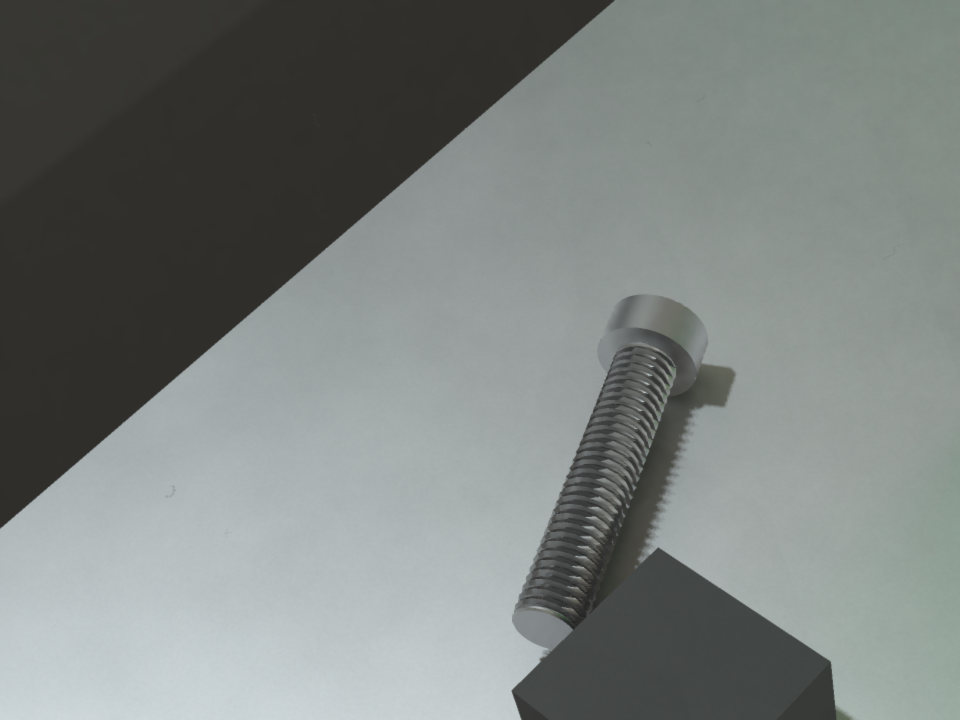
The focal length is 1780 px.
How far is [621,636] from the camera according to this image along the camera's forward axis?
1.195 feet

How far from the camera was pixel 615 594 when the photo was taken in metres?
0.372

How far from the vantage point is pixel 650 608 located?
36.8 centimetres

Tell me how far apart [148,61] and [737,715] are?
49.1 cm

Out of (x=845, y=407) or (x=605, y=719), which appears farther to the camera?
(x=845, y=407)

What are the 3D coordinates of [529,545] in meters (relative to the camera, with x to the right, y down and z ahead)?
(0.012, 0.043, 0.414)

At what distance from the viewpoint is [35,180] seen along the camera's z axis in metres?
0.737

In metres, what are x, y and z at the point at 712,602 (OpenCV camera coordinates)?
(0.048, 0.050, 0.366)

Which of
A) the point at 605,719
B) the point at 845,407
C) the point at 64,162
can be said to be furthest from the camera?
the point at 64,162

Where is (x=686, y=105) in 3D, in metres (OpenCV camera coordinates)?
(0.059, -0.073, 0.509)

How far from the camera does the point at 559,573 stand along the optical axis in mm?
384

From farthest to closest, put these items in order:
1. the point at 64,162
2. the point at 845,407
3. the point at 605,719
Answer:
the point at 64,162 > the point at 845,407 > the point at 605,719

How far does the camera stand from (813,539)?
0.400 meters

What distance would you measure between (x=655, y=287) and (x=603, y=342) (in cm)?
4.0

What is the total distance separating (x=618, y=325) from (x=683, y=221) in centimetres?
6.4

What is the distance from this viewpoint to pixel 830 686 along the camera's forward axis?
35.6 cm

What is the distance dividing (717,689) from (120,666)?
0.475 ft

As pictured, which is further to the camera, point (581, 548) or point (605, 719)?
point (581, 548)

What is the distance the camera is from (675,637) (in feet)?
1.186

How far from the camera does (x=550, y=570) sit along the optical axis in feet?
1.260

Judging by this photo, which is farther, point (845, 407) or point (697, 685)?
point (845, 407)

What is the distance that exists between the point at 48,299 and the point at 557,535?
17.03 inches

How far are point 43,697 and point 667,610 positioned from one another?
149 mm
